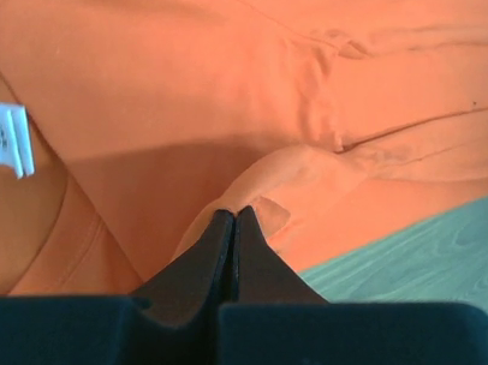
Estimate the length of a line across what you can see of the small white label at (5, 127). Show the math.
Real size ≈ 2.6 cm
Endpoints: (2, 103), (10, 167)
Size in pixels = √((10 - 2)² + (167 - 103)²) = 64 px
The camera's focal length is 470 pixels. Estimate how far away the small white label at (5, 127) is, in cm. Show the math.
Distance = focal length · real size / size in pixels = 470 · 2.6 / 64 = 19.1 cm
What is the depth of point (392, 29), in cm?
34.7
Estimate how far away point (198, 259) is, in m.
0.10
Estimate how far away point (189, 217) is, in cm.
25.8
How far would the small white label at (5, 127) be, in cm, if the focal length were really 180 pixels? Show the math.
Distance = focal length · real size / size in pixels = 180 · 2.6 / 64 = 7.3 cm
